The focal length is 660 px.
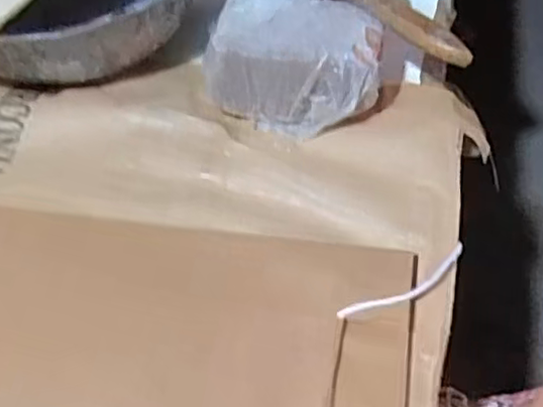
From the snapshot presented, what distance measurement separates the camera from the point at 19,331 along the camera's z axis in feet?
1.21

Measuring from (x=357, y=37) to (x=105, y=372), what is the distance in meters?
0.24

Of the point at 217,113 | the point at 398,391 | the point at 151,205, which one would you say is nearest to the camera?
the point at 398,391

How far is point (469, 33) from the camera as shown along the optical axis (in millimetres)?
1634

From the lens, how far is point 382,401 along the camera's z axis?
1.077 feet

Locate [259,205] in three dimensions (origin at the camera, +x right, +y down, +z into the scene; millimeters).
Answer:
(-7, 0, 415)

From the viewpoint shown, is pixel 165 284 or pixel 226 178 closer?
pixel 165 284

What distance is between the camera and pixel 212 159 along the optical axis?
43.7 cm

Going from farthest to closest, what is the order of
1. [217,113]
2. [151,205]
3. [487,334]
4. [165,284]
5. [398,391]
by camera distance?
[487,334]
[217,113]
[151,205]
[165,284]
[398,391]

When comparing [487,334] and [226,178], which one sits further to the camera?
[487,334]

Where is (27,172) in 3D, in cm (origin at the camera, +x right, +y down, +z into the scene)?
(-16.0, -2.1, 44.5)

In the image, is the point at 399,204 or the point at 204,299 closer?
the point at 204,299

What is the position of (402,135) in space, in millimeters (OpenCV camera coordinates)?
(88, -46, 435)

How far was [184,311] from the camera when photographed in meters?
0.36

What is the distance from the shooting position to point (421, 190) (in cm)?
41.0

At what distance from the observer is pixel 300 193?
41.7 cm

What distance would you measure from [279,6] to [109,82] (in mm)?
140

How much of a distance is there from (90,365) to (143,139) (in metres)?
0.16

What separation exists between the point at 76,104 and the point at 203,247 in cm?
16.3

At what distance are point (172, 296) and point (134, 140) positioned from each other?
13.3cm

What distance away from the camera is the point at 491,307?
3.660 feet

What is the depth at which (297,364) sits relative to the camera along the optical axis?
0.33m

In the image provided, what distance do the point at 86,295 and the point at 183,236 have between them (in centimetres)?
6.3
